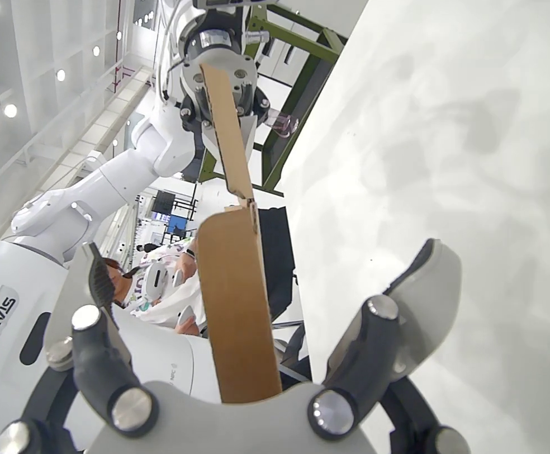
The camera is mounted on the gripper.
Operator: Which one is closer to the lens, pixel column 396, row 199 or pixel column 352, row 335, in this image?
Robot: Pixel column 352, row 335.
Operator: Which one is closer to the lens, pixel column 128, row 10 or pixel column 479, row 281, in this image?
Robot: Pixel column 479, row 281.
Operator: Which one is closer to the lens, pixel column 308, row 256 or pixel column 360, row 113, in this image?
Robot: Pixel column 360, row 113.
